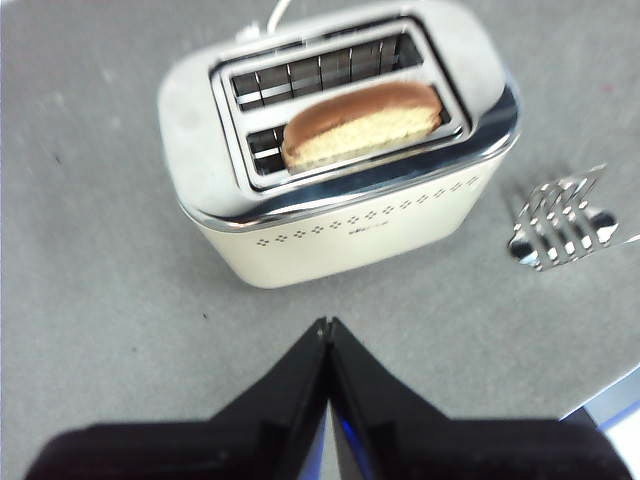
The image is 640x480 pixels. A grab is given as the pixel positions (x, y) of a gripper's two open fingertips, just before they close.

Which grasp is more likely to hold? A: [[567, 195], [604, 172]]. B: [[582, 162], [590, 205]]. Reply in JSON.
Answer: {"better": "B", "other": "slips"}

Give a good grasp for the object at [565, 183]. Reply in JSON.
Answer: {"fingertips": [[567, 168], [583, 204]]}

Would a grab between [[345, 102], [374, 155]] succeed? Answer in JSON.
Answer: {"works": true}

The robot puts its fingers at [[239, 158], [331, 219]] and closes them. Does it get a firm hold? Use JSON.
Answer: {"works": false, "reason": "misses"}

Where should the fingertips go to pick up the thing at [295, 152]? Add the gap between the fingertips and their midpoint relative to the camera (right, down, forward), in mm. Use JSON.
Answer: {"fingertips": [[357, 180], [360, 81]], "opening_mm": 77, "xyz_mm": [21, -75, 303]}

